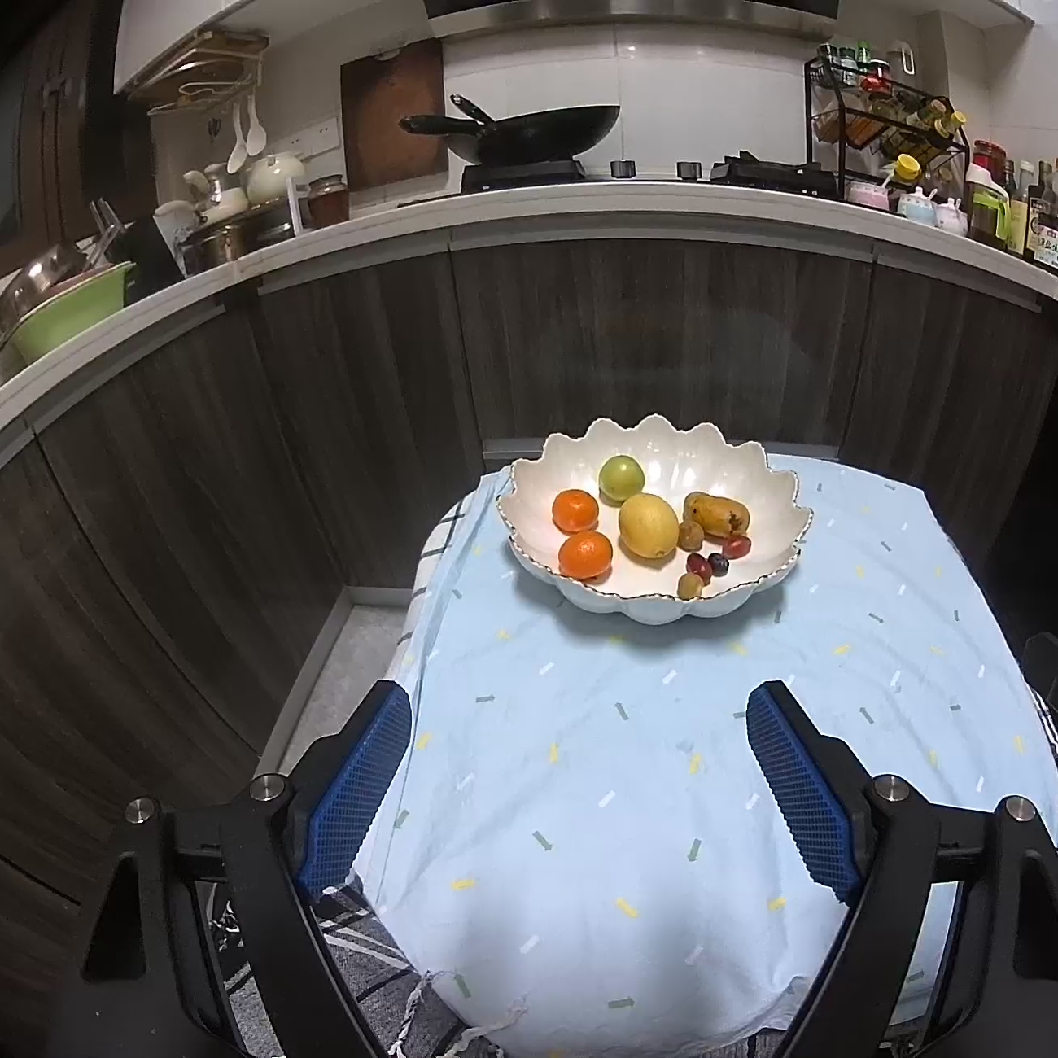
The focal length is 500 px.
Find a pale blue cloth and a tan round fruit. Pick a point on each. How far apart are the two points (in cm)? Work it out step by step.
Pale blue cloth: at (672, 924), depth ~ 22.9 cm
Tan round fruit: at (649, 526), depth ~ 43.7 cm
Difference across the image ~ 24.0 cm
Depth difference = 43.7 - 22.9 = 20.8 cm
Distance = sqrt(difference across the image**2 + depth difference**2) = sqrt(24.0**2 + 20.8**2) = 31.8 cm
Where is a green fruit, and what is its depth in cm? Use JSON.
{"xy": [622, 479], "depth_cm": 50.9}
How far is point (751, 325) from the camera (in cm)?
61.2
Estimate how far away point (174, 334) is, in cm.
48.2
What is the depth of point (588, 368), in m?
0.684
